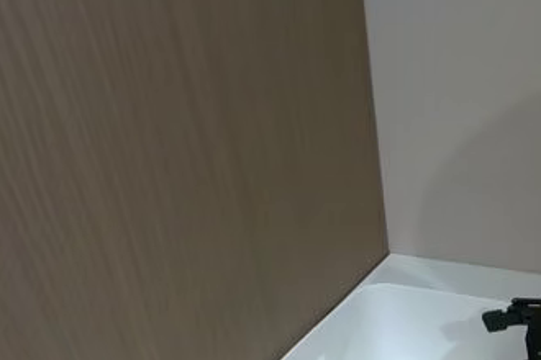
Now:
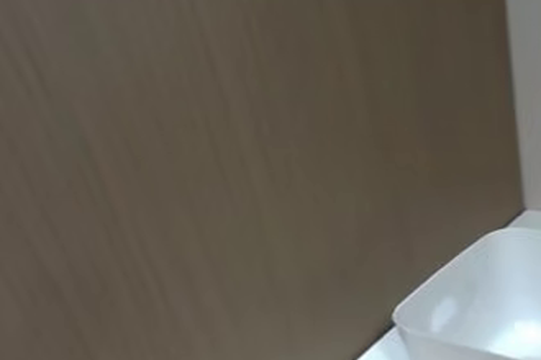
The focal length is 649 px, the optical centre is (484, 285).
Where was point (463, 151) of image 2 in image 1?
[328, 198]
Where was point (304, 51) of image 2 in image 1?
[161, 106]
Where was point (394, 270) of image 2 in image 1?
[258, 324]
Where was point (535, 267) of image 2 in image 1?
[405, 320]
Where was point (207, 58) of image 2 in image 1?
[52, 116]
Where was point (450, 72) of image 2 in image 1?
[314, 121]
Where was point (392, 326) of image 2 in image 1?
out of view
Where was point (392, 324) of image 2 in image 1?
out of view
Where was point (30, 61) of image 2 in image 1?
out of view
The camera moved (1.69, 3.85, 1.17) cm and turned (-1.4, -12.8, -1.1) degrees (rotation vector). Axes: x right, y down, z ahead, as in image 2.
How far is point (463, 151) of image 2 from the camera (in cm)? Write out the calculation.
Match in image 1: (328, 198)
Lens distortion: small
Corrected for the turn = (328, 198) rotated by (1.4, 12.8, 1.1) degrees = (477, 183)
Disparity in y = 183 − 151 = 32 px
Pixels from centre = 183 − 285 = -102 px
Depth = (focal length × move down − pixels from centre × move ahead) / disparity = (649 × 3.85 − (-102) × 1.17) / 32 = (2498.65 − (-119.34)) / 32 = 2617.99 / 32 = 81.8 cm
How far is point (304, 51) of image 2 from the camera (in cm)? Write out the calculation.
Match in image 1: (161, 106)
Lens distortion: small
Corrected for the turn = (161, 106) rotated by (1.4, 12.8, 1.1) degrees = (328, 99)
Disparity in y = 99 − 51 = 48 px
Pixels from centre = 99 − 285 = -186 px
Depth = (focal length × move down − pixels from centre × move ahead) / disparity = (649 × 3.85 − (-186) × 1.17) / 48 = (2498.65 − (-217.62)) / 48 = 2716.27 / 48 = 56.6 cm
